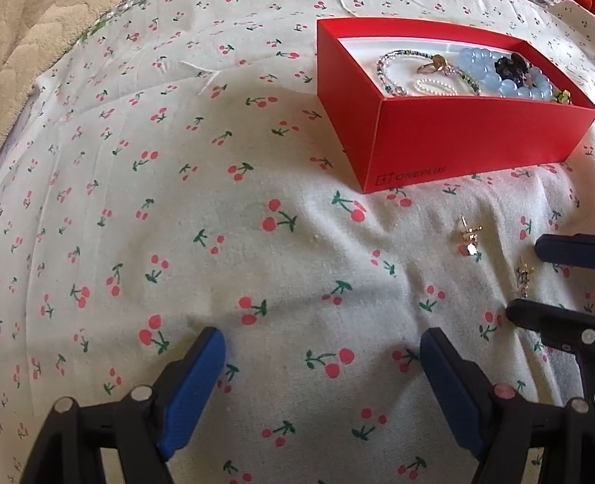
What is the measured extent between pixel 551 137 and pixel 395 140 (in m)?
0.117

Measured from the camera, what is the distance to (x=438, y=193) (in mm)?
137

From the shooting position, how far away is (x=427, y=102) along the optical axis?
0.323 ft

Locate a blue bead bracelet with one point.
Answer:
[492,76]

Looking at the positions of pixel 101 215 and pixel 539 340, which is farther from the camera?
pixel 101 215

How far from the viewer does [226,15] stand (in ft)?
0.808

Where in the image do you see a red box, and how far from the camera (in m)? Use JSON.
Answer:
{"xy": [458, 143], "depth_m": 0.122}

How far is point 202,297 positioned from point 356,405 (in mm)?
78

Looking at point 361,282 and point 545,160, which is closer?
point 361,282

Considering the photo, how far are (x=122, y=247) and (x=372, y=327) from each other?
0.432 feet

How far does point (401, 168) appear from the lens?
13.3cm

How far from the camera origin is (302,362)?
11.0 centimetres

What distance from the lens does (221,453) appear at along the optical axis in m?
0.094

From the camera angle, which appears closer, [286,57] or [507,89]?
[507,89]

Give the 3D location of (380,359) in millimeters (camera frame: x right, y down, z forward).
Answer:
(33, 48, 111)

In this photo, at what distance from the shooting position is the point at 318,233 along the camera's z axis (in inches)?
5.01

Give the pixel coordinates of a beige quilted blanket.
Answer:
(10,47)

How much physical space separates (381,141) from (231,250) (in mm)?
79

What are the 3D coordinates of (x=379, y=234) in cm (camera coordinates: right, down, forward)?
(3.7, -0.4, 13.2)

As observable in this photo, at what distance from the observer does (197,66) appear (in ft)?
0.666
